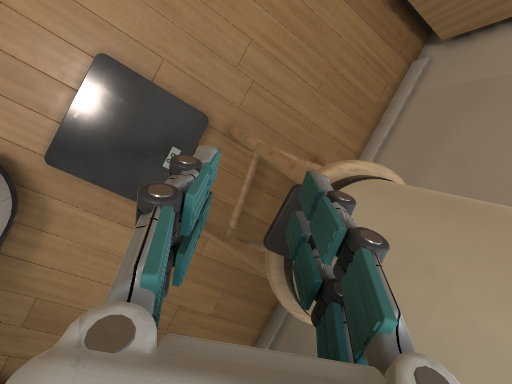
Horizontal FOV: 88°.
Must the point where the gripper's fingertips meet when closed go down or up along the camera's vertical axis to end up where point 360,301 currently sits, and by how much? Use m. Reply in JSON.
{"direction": "down", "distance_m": 0.023}

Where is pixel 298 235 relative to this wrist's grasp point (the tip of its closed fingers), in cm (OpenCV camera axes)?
(2.4, 1.4, 0.0)

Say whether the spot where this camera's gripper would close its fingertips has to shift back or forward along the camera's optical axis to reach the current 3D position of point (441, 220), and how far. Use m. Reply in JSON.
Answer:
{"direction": "forward", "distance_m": 0.090}

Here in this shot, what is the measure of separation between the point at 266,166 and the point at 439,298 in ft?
2.217

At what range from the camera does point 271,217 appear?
34.83 inches

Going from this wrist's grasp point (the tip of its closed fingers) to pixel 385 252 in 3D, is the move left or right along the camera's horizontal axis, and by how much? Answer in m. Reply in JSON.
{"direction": "right", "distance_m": 0.047}

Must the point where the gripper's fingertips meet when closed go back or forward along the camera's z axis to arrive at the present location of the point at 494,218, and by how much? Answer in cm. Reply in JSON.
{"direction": "forward", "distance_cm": 7.1}

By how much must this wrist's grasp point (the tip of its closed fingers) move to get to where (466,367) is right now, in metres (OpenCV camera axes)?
(0.131, 0.099, 0.016)

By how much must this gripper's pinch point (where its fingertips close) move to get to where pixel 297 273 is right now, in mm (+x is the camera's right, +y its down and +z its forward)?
(22, 32, -11)

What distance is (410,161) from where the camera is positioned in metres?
0.768

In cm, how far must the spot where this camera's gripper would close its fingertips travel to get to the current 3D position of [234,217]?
49.5

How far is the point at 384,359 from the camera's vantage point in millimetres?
63

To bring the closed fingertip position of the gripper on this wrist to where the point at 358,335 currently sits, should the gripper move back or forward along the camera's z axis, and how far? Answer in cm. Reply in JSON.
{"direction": "back", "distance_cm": 7.2}

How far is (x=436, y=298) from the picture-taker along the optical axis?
0.194m

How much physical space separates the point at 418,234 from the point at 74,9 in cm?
81.8

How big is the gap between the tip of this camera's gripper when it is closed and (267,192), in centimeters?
71.5

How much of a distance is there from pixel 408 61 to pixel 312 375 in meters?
1.135

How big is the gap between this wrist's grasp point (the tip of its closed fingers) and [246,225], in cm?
72.1

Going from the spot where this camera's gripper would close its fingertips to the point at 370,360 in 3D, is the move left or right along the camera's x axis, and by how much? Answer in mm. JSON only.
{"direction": "right", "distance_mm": 30}

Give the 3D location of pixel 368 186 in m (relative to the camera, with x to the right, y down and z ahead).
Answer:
(0.150, -0.007, 0.353)
